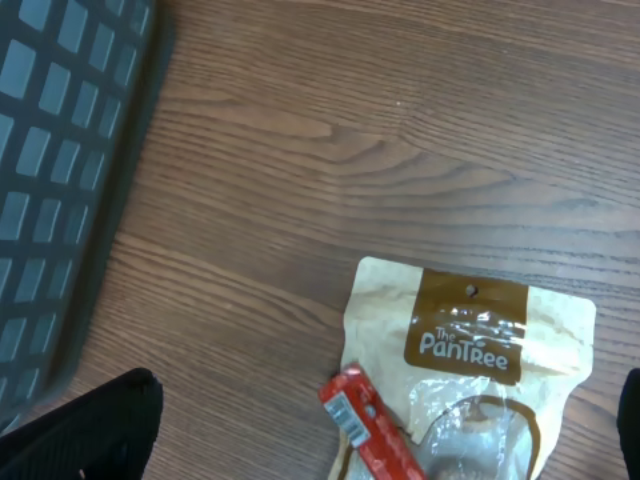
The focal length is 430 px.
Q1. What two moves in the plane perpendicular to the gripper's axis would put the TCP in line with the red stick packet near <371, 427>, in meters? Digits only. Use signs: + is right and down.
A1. (-0.007, 0.152)

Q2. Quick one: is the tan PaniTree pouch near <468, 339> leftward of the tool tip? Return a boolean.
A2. false

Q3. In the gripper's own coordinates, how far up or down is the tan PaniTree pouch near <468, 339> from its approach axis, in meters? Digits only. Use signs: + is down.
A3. 0.107

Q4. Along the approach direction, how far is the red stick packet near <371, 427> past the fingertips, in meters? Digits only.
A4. 0.121

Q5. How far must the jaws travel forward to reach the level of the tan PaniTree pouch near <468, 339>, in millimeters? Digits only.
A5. 152

